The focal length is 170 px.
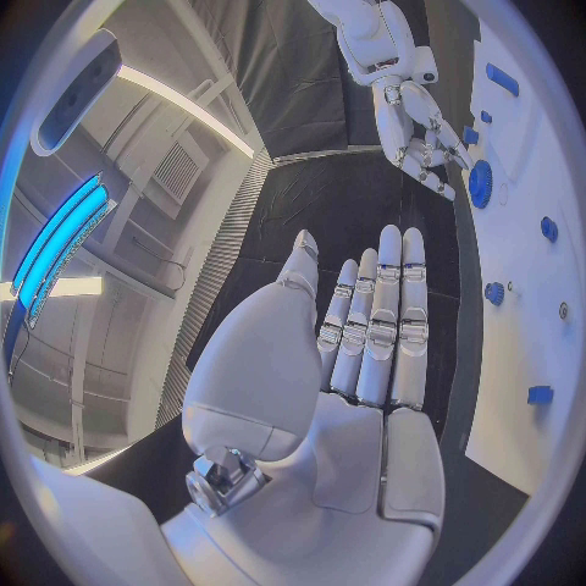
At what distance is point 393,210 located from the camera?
2.417 ft

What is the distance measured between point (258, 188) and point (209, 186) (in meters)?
1.161

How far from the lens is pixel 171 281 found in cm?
165.2

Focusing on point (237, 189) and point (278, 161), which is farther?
point (237, 189)

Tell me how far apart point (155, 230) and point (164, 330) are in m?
1.063

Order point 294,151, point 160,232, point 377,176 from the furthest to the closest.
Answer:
point 160,232, point 294,151, point 377,176

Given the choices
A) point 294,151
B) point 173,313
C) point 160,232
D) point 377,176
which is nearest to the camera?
point 377,176

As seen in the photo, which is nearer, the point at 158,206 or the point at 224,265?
the point at 224,265

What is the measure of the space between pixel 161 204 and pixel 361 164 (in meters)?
2.256

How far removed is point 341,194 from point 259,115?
0.853 m

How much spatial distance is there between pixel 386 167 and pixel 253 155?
1.581m

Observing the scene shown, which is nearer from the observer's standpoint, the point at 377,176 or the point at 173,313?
the point at 377,176

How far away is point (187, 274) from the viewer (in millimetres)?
1555

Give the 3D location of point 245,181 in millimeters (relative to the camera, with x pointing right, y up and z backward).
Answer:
(-526, 980, -1559)

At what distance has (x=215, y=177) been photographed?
6.595 feet

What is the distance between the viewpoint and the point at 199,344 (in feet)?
3.545

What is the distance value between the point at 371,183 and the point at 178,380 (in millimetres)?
1830

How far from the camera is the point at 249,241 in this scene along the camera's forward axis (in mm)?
1191

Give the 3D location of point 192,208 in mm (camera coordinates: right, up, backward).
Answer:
(-1441, 986, -1930)

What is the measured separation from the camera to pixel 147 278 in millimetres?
1469

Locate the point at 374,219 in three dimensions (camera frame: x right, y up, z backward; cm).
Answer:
(41.5, 32.5, -77.8)

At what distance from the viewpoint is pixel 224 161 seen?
2.087 m

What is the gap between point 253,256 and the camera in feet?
3.657
